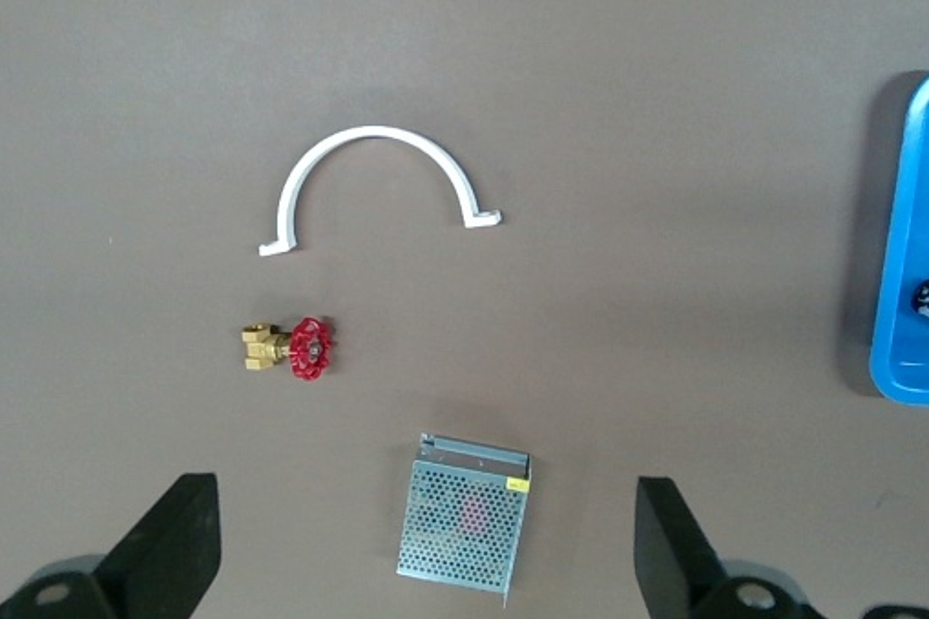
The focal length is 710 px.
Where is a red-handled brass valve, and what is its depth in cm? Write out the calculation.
Pixel: (305, 346)
Opposite edges: (246, 354), (332, 347)
Size in pixels = sqrt((332 - 246)**2 + (354 - 347)**2) = 86 px
Real size ~ 7.3 cm
Depth = focal length * real size / size in pixels = 710 * 7.3 / 86 = 60.3 cm
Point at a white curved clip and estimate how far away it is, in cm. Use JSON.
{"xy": [475, 218], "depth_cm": 56.5}
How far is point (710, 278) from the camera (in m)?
0.58
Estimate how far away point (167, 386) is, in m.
0.64
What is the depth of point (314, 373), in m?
0.59
